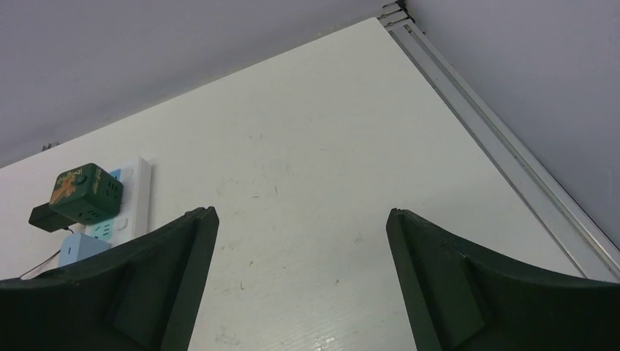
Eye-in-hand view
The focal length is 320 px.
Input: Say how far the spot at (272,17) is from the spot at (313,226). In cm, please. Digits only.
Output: 40.1
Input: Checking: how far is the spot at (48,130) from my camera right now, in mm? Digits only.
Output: 635
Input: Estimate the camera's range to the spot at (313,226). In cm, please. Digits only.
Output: 38.7
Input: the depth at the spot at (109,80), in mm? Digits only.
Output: 585
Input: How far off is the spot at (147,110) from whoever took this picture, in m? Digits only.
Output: 0.593
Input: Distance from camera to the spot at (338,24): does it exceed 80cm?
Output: No.
